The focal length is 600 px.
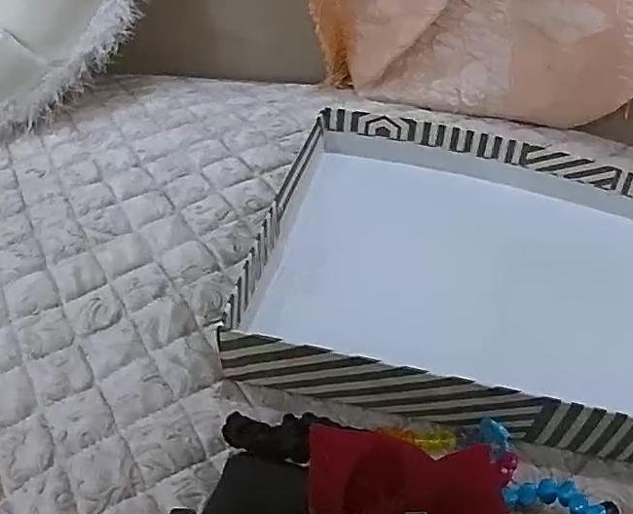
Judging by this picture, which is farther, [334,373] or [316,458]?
[334,373]

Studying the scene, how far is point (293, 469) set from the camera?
0.708 ft

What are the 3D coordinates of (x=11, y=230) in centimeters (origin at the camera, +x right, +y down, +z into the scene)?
(-20.7, -2.7, 37.5)

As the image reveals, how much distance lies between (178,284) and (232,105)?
0.786 ft

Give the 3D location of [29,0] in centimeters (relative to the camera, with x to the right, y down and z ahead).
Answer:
(-22.5, -22.2, 42.1)

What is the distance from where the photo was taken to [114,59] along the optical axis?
60.6 centimetres

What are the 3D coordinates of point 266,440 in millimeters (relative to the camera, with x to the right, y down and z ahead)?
(-20, 72, 228)

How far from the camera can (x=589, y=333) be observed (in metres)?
0.315

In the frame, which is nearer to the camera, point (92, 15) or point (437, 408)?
point (437, 408)

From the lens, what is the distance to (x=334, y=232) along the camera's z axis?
0.369 meters

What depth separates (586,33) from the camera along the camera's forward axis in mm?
455

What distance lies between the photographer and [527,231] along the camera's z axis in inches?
15.09

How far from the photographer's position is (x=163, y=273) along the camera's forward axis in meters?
0.347

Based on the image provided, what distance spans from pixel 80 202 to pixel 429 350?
0.258m

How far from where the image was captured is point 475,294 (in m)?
0.332

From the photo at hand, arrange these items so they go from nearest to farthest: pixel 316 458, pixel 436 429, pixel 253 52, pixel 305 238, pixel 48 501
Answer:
pixel 316 458 < pixel 48 501 < pixel 436 429 < pixel 305 238 < pixel 253 52

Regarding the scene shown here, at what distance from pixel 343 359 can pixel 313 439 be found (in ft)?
0.227

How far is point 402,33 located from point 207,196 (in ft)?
0.764

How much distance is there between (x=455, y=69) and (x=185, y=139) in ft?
0.790

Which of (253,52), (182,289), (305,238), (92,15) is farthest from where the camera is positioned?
(253,52)

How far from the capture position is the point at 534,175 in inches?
16.29

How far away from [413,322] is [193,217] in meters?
0.162

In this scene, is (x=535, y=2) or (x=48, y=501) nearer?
(x=48, y=501)
